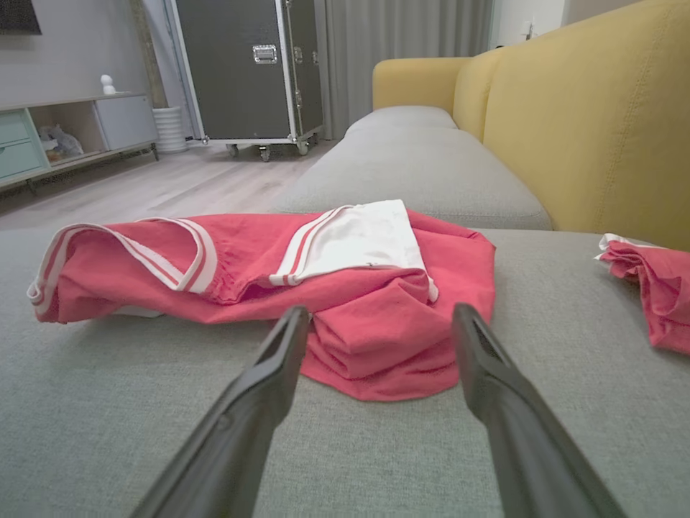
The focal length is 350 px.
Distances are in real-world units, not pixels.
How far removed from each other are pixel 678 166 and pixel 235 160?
9.192 ft

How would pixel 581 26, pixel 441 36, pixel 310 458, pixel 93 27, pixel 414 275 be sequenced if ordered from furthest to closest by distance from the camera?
1. pixel 441 36
2. pixel 93 27
3. pixel 581 26
4. pixel 414 275
5. pixel 310 458

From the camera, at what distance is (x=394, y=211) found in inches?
13.45

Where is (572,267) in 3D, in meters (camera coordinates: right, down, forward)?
(0.233, 0.008, 0.343)

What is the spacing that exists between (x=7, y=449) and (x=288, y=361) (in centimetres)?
23.0

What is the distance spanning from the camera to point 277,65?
97.30 inches

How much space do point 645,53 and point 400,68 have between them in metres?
2.37

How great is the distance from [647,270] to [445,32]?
359.2 centimetres

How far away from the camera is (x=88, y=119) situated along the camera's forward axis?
246.1cm

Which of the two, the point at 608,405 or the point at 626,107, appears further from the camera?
the point at 626,107

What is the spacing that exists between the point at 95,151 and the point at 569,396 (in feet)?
10.04

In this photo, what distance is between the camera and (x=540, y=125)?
0.79 m

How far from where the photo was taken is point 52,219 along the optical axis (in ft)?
5.96

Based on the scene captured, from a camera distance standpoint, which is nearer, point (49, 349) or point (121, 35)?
point (49, 349)

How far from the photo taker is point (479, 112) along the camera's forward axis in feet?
5.12

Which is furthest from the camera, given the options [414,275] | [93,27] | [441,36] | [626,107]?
[441,36]

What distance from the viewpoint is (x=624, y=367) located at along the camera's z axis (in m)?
0.22

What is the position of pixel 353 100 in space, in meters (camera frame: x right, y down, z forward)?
(0.094, -1.516, 3.521)

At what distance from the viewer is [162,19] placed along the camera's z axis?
11.493 ft

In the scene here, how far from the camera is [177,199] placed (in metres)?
1.99

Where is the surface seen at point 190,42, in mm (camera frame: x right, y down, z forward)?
(-1013, -1429, 2507)

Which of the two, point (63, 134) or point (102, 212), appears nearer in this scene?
point (102, 212)

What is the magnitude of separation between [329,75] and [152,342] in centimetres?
366.8
